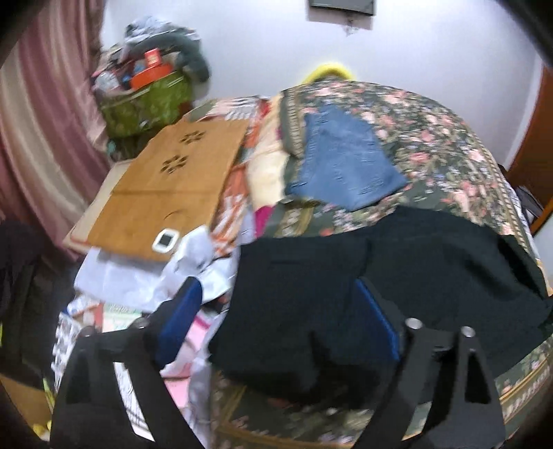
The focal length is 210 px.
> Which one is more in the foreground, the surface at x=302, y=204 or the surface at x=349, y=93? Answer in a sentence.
Of the surface at x=302, y=204 and the surface at x=349, y=93, nearest the camera position is the surface at x=302, y=204.
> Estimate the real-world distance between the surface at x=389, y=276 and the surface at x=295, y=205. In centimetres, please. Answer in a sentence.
The surface at x=295, y=205 lies at a distance from the surface at x=389, y=276 of about 20.0 centimetres.
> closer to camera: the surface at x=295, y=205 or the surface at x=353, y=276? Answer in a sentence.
The nearer to the camera, of the surface at x=295, y=205 and the surface at x=353, y=276, is the surface at x=353, y=276.
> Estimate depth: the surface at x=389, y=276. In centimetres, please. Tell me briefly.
The depth of the surface at x=389, y=276 is 20.6 centimetres.
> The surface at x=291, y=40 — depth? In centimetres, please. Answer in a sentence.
In this image, the depth of the surface at x=291, y=40 is roughly 100.2 centimetres.
